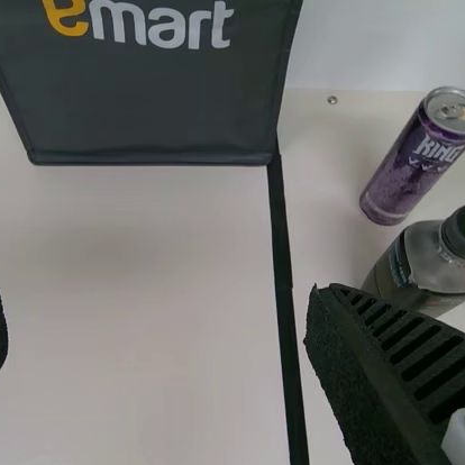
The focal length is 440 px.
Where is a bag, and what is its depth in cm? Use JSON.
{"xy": [106, 81], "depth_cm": 41.3}
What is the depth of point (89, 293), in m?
0.46
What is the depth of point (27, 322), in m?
0.45
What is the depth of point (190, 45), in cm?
36.9
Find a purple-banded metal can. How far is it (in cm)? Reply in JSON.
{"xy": [448, 120], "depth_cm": 37.6}
